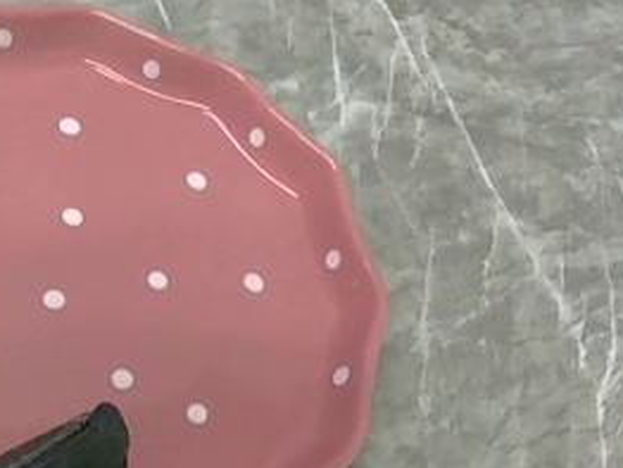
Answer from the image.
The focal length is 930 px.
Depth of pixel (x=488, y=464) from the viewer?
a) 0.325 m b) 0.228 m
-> a
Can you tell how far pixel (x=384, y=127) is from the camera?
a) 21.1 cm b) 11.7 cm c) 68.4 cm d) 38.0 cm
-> d
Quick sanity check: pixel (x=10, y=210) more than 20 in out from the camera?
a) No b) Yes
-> a
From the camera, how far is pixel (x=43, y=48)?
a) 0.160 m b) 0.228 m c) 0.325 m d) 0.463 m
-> c
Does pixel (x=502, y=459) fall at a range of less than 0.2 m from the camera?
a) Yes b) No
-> b
